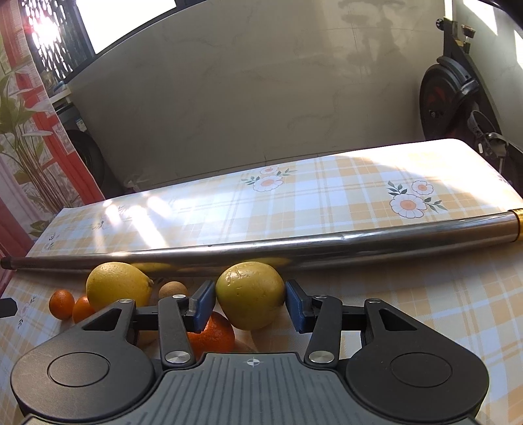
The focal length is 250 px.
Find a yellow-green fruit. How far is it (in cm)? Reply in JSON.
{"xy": [250, 294], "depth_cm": 12.4}
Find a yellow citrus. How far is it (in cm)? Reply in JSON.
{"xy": [118, 284], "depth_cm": 17.9}
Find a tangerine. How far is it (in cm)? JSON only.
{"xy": [212, 335], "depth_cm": 13.7}
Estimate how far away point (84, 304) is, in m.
0.190
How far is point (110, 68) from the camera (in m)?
1.052
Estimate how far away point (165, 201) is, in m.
0.357
